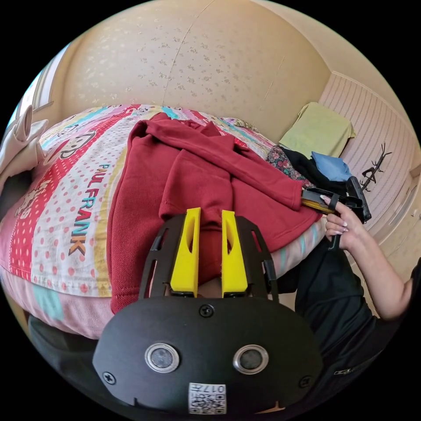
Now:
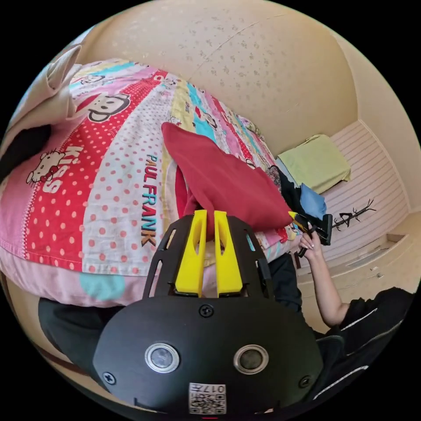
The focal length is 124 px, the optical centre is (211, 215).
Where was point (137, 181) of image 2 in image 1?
[80, 189]
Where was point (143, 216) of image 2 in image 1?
[76, 221]
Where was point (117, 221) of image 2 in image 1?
[53, 230]
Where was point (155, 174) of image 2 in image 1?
[101, 178]
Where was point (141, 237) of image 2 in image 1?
[70, 245]
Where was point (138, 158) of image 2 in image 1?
[89, 170]
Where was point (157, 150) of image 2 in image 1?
[112, 159]
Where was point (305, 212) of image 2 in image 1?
[328, 178]
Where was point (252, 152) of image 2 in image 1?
[245, 141]
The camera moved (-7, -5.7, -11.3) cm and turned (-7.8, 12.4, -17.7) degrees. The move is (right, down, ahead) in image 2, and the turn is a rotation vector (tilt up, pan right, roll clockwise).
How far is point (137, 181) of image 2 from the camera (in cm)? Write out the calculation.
In image 1: (80, 189)
Lens distortion: too large to triangulate
Depth ≈ 18.0 cm
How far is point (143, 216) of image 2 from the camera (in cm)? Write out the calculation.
In image 1: (76, 221)
Lens distortion: too large to triangulate
Depth ≈ 16.6 cm
